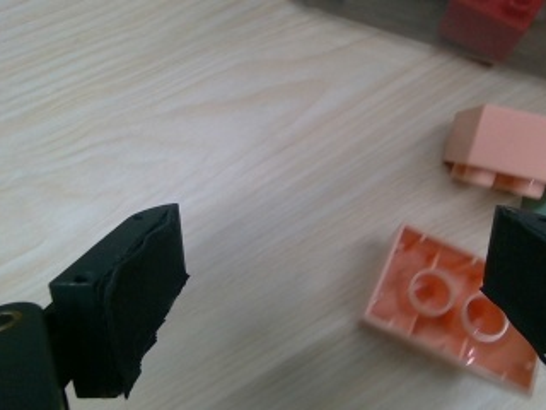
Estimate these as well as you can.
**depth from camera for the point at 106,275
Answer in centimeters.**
Approx. 6.7 centimetres.

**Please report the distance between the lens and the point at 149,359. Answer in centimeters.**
Approx. 12.6 centimetres.

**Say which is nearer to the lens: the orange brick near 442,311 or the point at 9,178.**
The orange brick near 442,311.

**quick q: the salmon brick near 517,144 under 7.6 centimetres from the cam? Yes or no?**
No.

